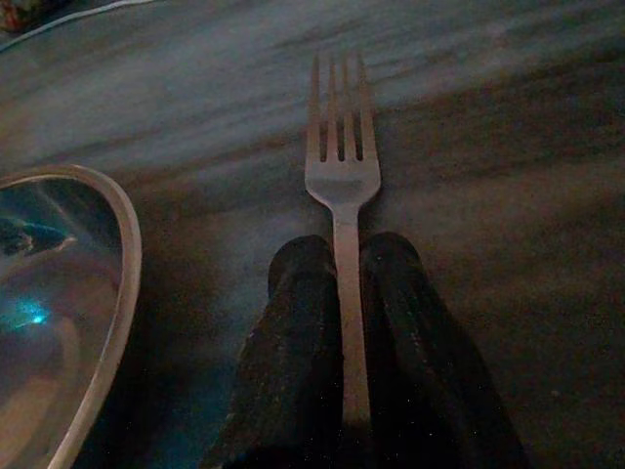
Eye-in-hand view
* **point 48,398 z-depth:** 11.5 cm
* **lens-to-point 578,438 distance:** 7.4 cm
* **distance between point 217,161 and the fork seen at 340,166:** 5.5 cm
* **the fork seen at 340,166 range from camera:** 13.5 cm
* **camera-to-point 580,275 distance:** 9.3 cm
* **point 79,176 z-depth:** 12.8 cm
